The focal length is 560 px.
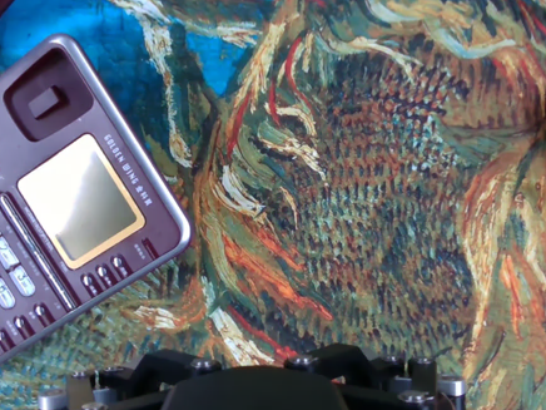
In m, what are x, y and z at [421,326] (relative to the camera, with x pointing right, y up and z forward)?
(0.118, -0.097, 0.454)

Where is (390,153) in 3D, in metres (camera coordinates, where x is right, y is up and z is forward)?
(0.092, 0.041, 0.450)

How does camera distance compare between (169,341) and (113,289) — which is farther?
(169,341)

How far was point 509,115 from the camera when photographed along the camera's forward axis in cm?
45.1

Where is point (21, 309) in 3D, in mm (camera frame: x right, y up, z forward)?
(-179, -74, 399)

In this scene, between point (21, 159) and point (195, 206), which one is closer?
point (21, 159)

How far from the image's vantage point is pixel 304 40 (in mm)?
445

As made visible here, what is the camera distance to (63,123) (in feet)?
1.246

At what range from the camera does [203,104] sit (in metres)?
0.443

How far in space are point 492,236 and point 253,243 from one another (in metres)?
0.190

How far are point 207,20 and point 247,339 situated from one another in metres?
0.252

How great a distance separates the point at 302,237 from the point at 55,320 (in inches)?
7.58

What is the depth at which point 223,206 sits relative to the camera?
1.460 feet

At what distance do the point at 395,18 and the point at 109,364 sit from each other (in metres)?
0.352

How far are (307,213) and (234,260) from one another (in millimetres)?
68

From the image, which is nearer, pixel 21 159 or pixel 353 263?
pixel 21 159

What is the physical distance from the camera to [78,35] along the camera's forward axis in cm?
43.5

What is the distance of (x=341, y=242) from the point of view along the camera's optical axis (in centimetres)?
45.0

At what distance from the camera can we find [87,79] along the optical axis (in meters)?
0.373

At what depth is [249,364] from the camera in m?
0.447

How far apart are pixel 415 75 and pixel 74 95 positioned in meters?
0.257
